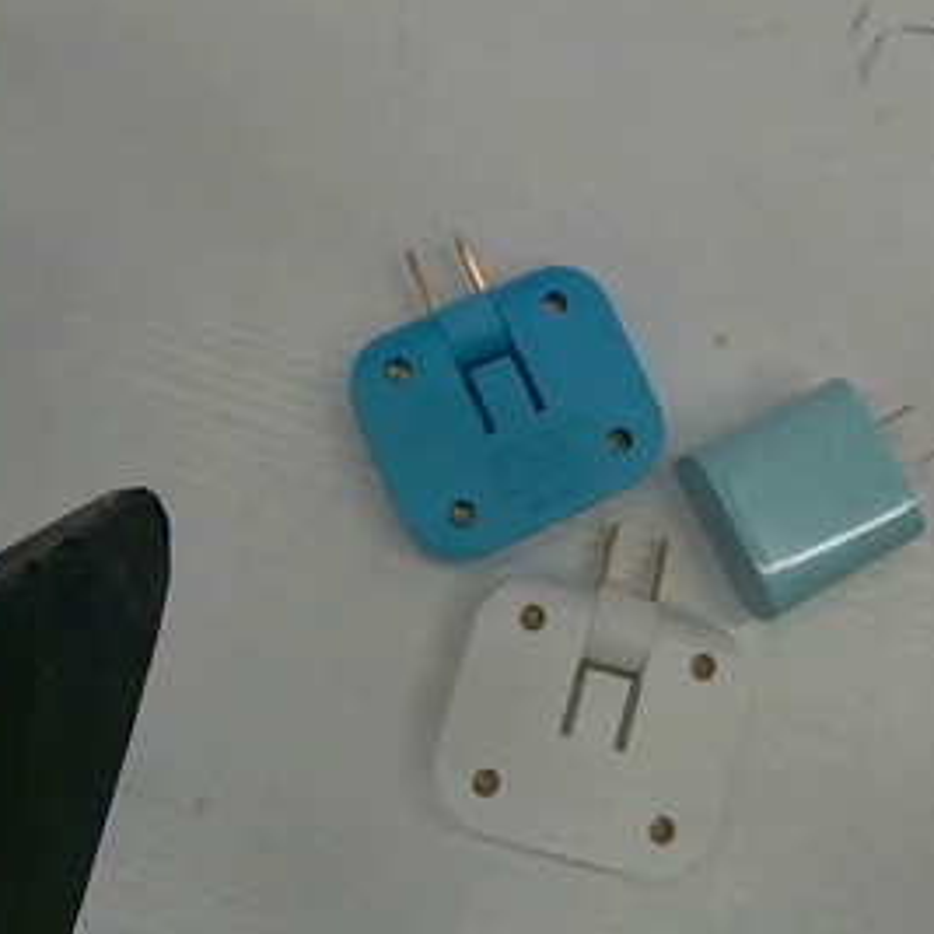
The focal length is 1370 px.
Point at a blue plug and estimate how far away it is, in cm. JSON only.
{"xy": [508, 414], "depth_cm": 31.0}
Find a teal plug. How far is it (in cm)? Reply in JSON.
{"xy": [799, 494], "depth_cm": 30.7}
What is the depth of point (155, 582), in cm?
14.3
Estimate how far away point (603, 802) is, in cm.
29.2
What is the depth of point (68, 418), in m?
0.310
